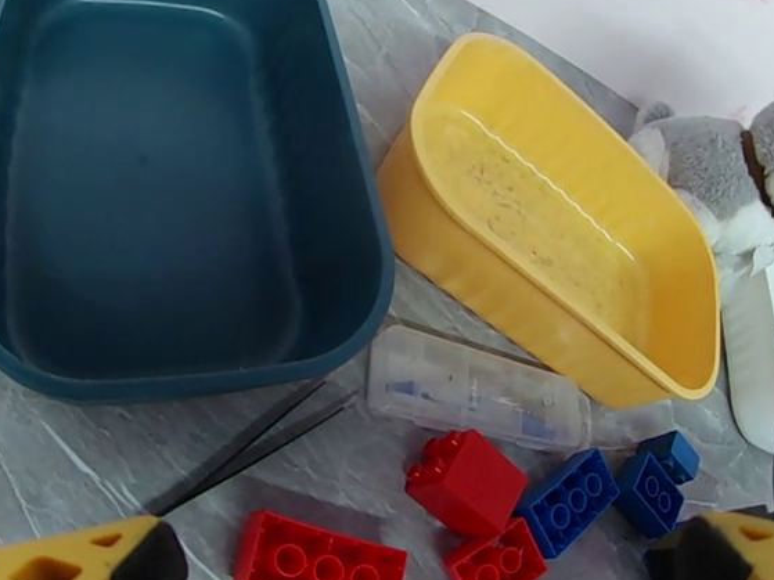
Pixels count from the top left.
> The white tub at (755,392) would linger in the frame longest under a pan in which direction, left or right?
Right.
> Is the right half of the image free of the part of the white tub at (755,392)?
No.
